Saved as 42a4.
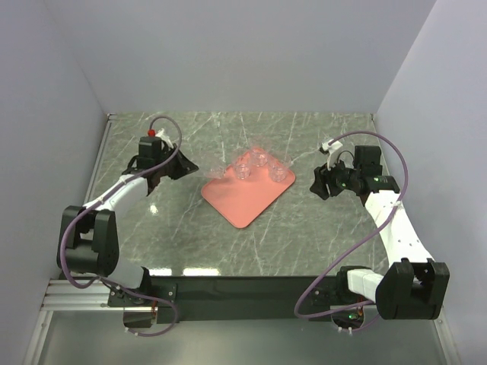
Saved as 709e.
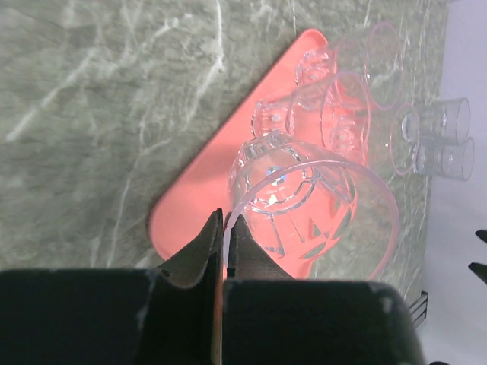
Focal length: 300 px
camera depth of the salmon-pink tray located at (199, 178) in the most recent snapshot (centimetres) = 27
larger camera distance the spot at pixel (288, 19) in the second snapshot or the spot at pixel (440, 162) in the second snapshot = spot at pixel (440, 162) in the second snapshot
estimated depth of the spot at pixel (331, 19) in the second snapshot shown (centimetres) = 38
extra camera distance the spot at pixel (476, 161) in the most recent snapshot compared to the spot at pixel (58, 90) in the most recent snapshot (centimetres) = 47
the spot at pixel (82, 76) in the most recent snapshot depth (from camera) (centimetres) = 20
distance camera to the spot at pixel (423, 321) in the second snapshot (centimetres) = 78
